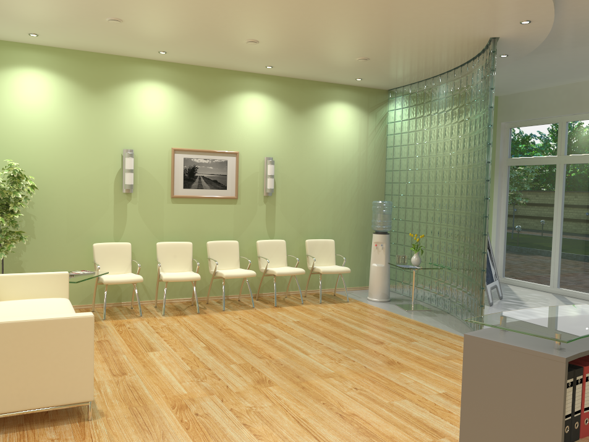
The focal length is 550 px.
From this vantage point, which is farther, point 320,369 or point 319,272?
point 319,272

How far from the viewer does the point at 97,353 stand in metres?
5.29

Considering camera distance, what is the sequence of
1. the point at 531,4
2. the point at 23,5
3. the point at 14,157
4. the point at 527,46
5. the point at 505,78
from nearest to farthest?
the point at 531,4 < the point at 23,5 < the point at 527,46 < the point at 14,157 < the point at 505,78

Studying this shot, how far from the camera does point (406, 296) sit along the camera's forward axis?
8733 millimetres

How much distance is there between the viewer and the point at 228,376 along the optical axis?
15.6ft

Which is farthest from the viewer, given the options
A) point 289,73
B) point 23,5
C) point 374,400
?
point 289,73

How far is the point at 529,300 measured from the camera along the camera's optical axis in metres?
8.75

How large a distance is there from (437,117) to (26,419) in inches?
253

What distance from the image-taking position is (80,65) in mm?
6995

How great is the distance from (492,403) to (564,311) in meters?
0.60

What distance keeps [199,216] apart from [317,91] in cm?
272

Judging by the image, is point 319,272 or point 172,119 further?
point 319,272

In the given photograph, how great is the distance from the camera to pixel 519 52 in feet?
21.6

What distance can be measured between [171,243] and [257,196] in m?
1.51

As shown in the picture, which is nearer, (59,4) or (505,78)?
(59,4)

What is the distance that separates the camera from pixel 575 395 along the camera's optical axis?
209cm

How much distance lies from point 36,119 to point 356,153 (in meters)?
4.78

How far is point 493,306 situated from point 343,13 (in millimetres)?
5007

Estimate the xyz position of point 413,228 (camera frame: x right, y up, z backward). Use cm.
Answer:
(186, -11, -856)

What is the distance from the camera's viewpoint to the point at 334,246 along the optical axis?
8.60 m

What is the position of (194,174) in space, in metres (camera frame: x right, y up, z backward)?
(-1.42, 0.67, -7.77)

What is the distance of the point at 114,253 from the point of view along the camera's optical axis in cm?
715

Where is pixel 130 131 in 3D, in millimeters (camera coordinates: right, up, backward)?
(-2201, 1196, -7330)
